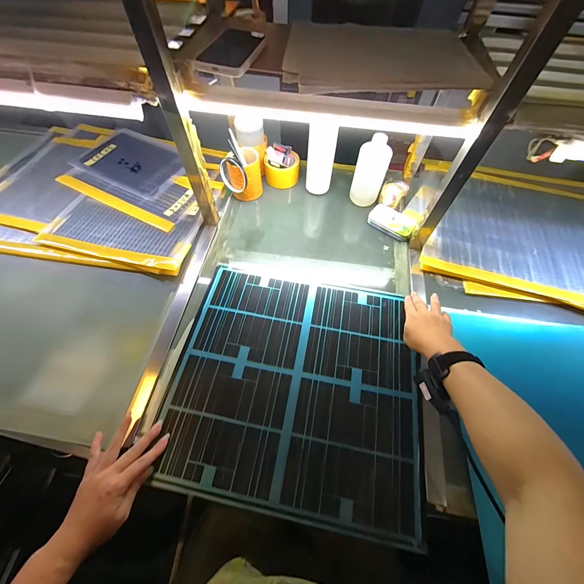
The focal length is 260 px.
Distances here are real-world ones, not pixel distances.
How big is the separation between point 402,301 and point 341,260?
16.4 centimetres

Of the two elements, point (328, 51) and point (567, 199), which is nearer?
point (328, 51)

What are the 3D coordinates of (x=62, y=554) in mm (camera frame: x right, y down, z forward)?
(-279, 318, 321)

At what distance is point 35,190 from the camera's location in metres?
0.685

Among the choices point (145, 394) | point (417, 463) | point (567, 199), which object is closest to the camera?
point (417, 463)

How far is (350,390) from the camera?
480 millimetres

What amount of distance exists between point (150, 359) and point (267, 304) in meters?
0.248

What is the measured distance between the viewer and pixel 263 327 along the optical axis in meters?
0.536

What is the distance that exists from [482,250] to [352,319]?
0.368 metres

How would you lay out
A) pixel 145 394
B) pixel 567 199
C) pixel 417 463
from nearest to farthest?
pixel 417 463 < pixel 145 394 < pixel 567 199

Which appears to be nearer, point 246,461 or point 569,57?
point 246,461

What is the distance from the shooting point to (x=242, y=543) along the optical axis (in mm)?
448

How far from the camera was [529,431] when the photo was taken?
0.262 metres

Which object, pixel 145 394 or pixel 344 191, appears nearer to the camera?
pixel 145 394

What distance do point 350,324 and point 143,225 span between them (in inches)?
21.33

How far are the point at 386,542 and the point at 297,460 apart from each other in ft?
0.534

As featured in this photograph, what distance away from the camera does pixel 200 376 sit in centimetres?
48.4

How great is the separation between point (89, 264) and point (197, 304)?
0.273 meters

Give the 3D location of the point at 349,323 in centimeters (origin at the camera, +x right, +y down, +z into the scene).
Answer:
(11.8, 6.4, 54.5)

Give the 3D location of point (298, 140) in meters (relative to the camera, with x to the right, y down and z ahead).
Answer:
(0.018, -0.397, 0.697)

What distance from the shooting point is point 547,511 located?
210 millimetres

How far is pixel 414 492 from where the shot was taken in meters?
0.407

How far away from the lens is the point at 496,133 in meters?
0.402
